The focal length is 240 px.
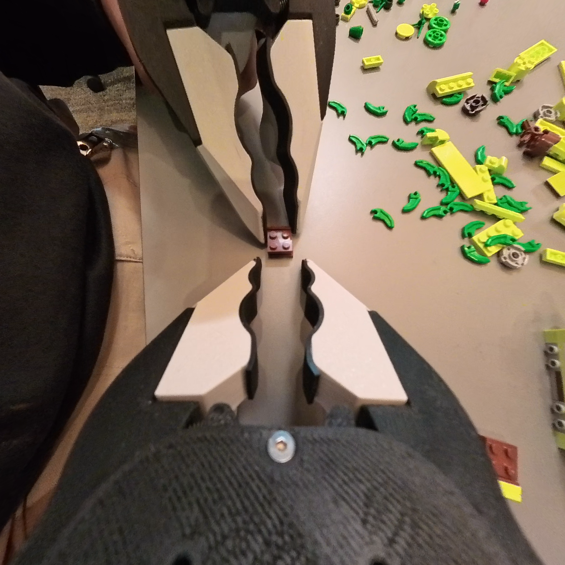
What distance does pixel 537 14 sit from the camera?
0.229 metres

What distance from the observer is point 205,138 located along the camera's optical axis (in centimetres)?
11.3

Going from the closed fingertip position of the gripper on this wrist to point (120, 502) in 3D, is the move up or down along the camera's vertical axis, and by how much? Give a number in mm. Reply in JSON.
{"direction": "down", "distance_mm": 54}

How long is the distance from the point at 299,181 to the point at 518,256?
0.504 ft

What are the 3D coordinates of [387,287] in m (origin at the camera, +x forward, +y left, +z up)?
(0.155, -0.069, -0.003)

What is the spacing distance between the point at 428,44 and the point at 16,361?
37.7cm

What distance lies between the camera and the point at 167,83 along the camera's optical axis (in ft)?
0.330

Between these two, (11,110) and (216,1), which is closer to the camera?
(216,1)

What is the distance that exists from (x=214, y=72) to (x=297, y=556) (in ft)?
0.511

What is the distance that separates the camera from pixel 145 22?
0.091 m

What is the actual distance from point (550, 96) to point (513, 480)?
292 millimetres

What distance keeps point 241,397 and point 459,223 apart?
7.26 inches

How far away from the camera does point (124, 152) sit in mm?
226

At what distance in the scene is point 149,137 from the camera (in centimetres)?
18.3

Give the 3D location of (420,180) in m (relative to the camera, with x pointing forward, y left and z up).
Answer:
(0.177, -0.104, 0.076)

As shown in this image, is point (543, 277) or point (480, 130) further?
point (480, 130)

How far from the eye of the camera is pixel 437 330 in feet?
0.484

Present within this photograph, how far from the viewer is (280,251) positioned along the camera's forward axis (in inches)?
6.02

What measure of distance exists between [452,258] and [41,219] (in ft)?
0.820

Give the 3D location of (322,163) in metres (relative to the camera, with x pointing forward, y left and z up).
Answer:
(0.180, -0.030, 0.090)

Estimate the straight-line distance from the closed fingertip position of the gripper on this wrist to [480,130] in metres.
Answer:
0.196

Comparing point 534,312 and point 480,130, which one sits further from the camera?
point 480,130

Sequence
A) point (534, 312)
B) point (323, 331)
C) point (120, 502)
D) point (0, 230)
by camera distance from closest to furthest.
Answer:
point (120, 502), point (323, 331), point (0, 230), point (534, 312)

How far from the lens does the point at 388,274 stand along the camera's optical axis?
6.19 inches

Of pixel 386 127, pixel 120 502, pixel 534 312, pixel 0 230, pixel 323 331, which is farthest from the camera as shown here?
pixel 386 127

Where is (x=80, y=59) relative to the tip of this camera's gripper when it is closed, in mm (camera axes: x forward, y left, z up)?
(41, 165, 168)

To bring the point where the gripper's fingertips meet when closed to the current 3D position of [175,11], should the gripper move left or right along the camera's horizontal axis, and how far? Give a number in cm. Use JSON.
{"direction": "left", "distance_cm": 4.2}
